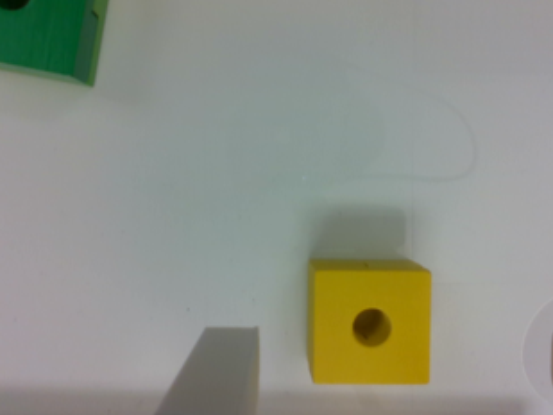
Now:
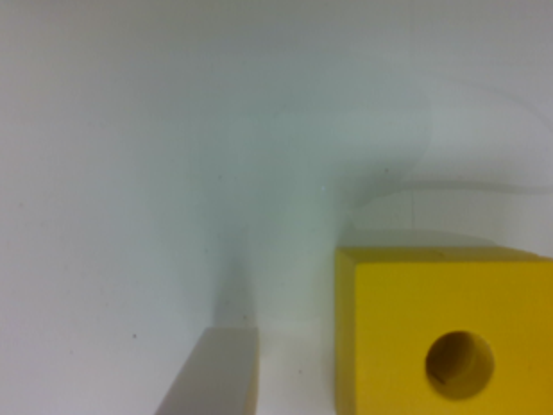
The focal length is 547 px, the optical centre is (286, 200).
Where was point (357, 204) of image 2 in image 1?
[321, 233]
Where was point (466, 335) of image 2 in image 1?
[377, 310]
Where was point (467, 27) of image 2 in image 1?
[389, 127]
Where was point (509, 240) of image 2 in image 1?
[413, 256]
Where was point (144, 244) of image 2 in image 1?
[194, 254]
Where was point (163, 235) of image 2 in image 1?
[205, 249]
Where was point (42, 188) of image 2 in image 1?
[135, 221]
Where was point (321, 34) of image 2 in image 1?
[301, 131]
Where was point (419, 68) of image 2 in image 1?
[360, 152]
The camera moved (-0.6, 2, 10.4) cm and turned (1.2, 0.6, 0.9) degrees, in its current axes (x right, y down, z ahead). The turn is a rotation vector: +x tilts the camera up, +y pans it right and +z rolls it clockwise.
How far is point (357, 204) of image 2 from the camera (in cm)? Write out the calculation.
In image 1: (321, 233)
Lens distortion: small
With the camera's turn undone = (321, 233) rotated by (-1.2, -0.6, -0.9) degrees = (316, 244)
Shift in x = 316 - 357 = -41 px
Pixels from centre = 316 - 286 = 30 px
Depth = (focal length · move right - pixels from centre · move ahead) / shift = (547 · (-0.6) - 30 · 10.4) / (-41) = (-328.2 - 312) / (-41) = -640.2 / (-41) = 15.6 cm
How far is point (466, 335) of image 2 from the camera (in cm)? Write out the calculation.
In image 1: (377, 310)
Lens distortion: small
With the camera's turn undone = (377, 310) rotated by (-1.2, -0.6, -0.9) degrees = (373, 320)
Shift in x = 373 - 466 = -93 px
Pixels from centre = 373 - 286 = 87 px
Depth = (focal length · move right - pixels from centre · move ahead) / shift = (547 · (-0.6) - 87 · 10.4) / (-93) = (-328.2 - 904.8) / (-93) = -1233 / (-93) = 13.3 cm
